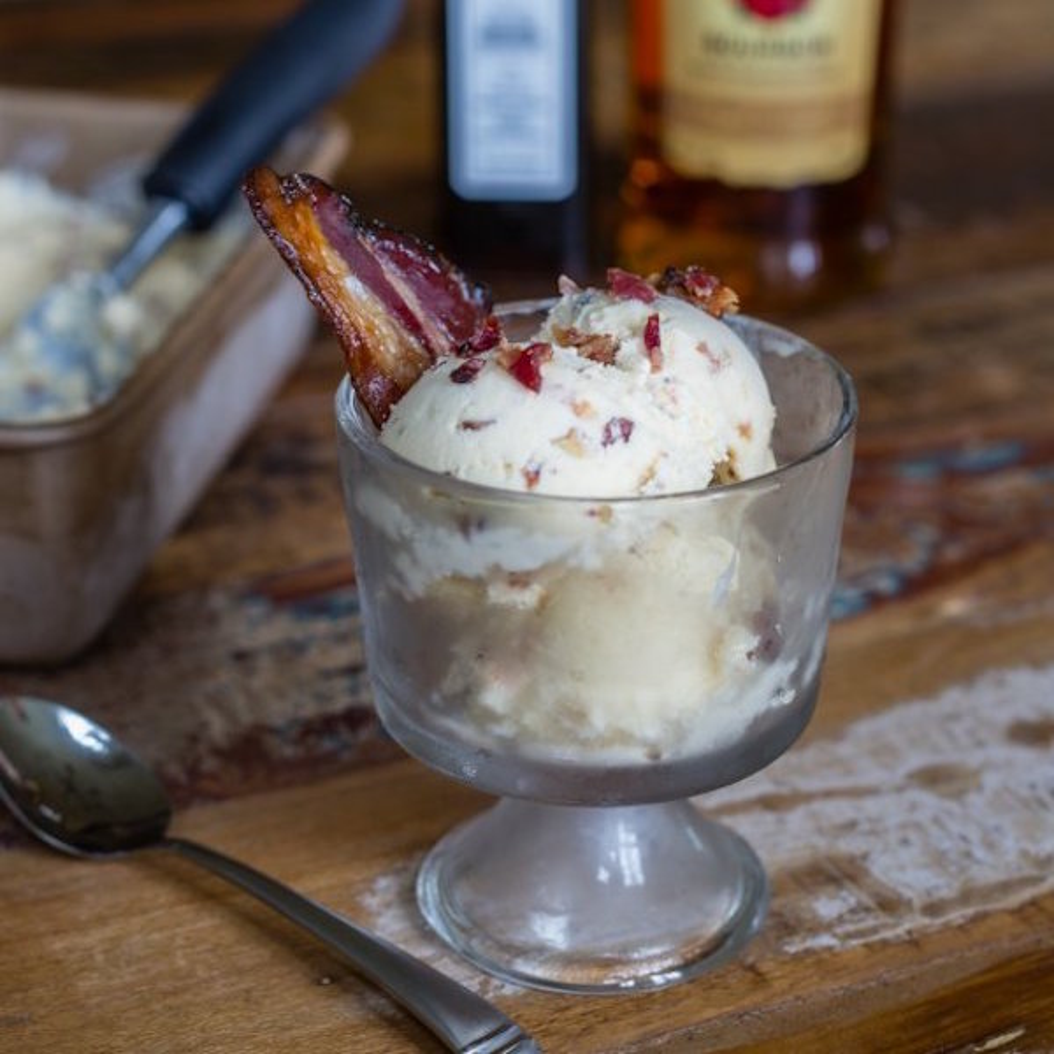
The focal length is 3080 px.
Depth of the scoop of ice cream at x=596, y=403 from the viewer?
(a) 50.6 cm
(b) 91.0 cm
Answer: (a) 50.6 cm
For this image, is the footed glass dessert bowl at x=601, y=684 less than 38 cm away from the camera?
(a) No
(b) Yes
Answer: (a) No
Estimate how far the candied bacon strip at x=368, y=283 lies from the footed glass dessert bowl at x=601, y=684 in the physical scene.
(a) 14.8 cm
(b) 8.6 cm
(c) 5.0 cm
(d) 25.4 cm
Answer: (b) 8.6 cm
From this vantage point, how far off is the candied bacon strip at x=368, y=283?
(a) 38.1 cm
(b) 19.4 cm
(c) 27.2 cm
(d) 53.5 cm
Answer: (d) 53.5 cm
